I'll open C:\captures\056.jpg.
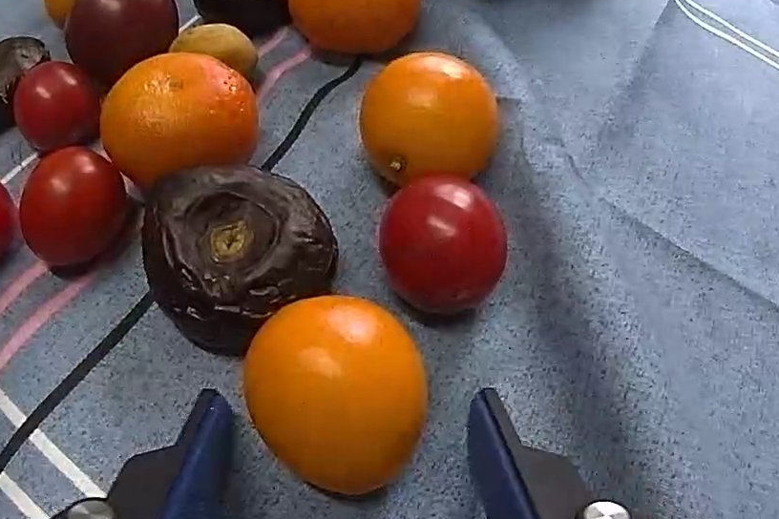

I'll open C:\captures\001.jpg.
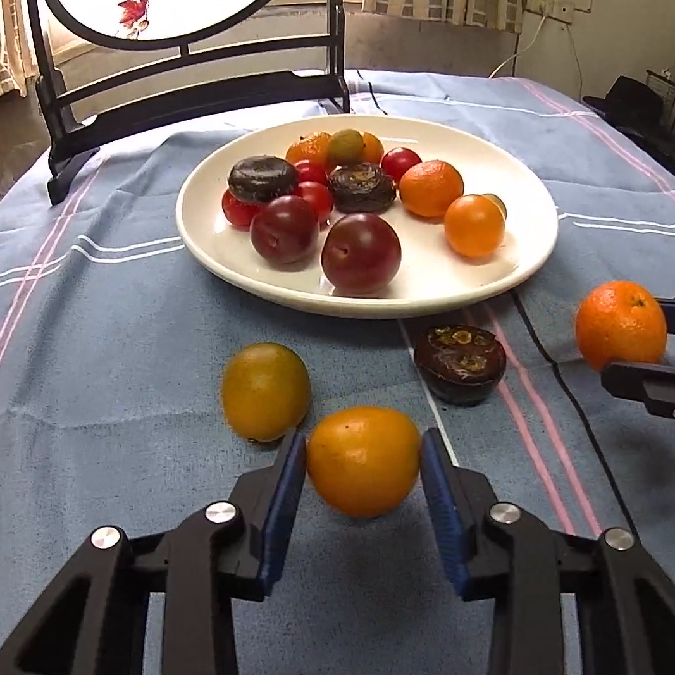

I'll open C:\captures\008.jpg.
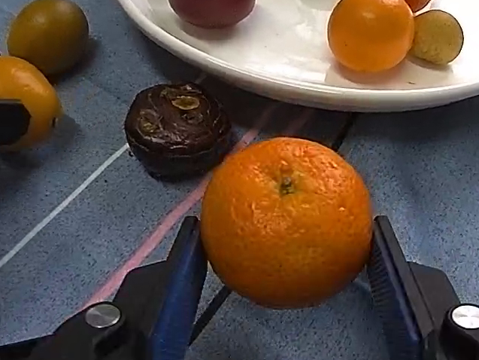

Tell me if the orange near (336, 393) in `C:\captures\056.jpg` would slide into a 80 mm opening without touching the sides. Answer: yes
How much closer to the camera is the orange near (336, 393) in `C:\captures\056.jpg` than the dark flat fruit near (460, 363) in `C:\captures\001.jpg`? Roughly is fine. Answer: 62 mm
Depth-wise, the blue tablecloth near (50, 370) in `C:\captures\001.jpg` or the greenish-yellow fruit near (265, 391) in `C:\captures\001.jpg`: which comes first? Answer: the greenish-yellow fruit
